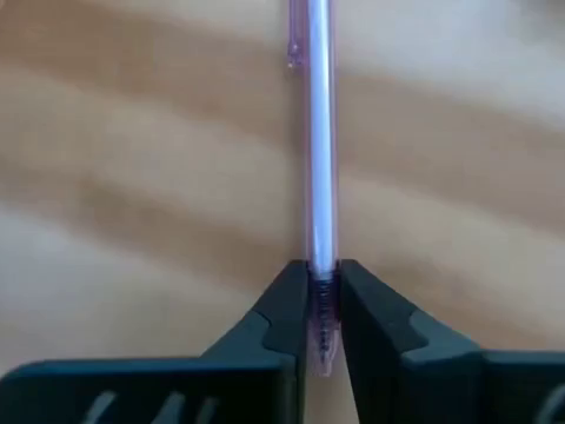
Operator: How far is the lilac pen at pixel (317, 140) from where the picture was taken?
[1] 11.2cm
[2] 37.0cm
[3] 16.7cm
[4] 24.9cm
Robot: [1]
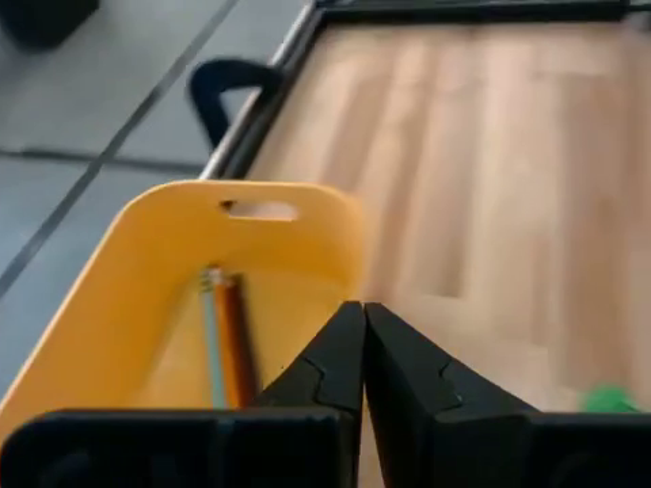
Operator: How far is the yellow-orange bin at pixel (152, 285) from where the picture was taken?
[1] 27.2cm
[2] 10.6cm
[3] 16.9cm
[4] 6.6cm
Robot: [1]
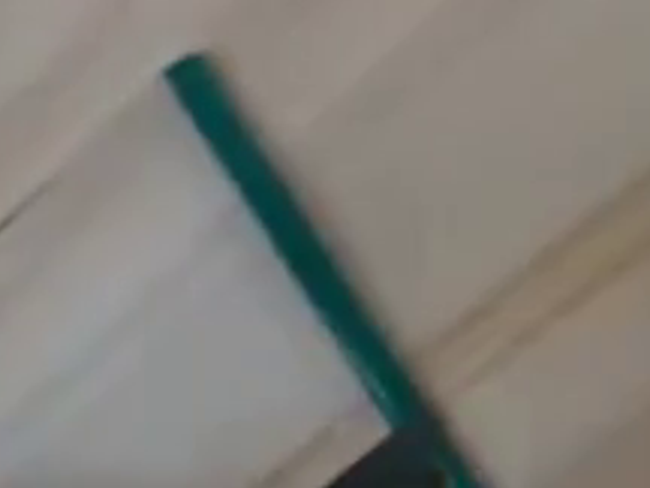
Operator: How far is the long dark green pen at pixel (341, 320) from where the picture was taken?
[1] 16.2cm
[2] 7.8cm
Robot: [1]
